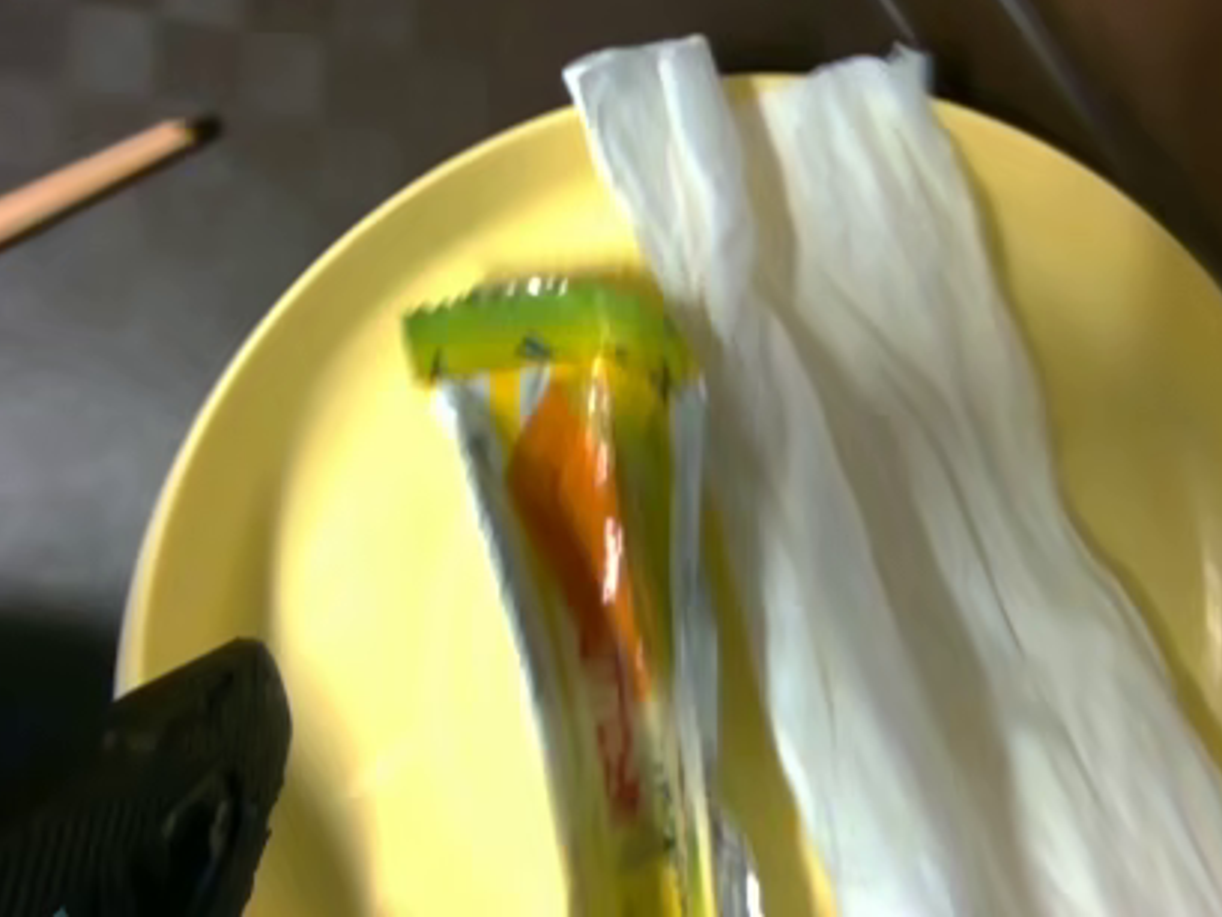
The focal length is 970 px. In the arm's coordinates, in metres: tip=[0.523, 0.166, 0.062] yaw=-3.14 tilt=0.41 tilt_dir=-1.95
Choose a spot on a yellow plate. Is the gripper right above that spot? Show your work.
Yellow plate: at (312, 554)
Where the gripper would land: (691, 576)
Error right in the image: about -0.060 m
Error up in the image: about 0.003 m
Image right, in the arm's axes = (cos(yaw), sin(yaw)) = (cos(-3.14), sin(-3.14)) = (-1.000, -0.002)
Image up, in the arm's axes = (-sin(yaw), cos(yaw)) = (0.002, -1.000)
Move = error right * image right + error up * image up = -0.060 * (-1.000, -0.002) + 0.003 * (0.002, -1.000) = (0.060, -0.003) m
New position = tip + move = (0.523, 0.166) + (0.060, -0.003) = (0.583, 0.163) m
Distance to move = sqrt(0.060^2 + (-0.003)^2) = 0.060 m
Lined up (within 0.02 m)? 0.060 >= 0.02, so no
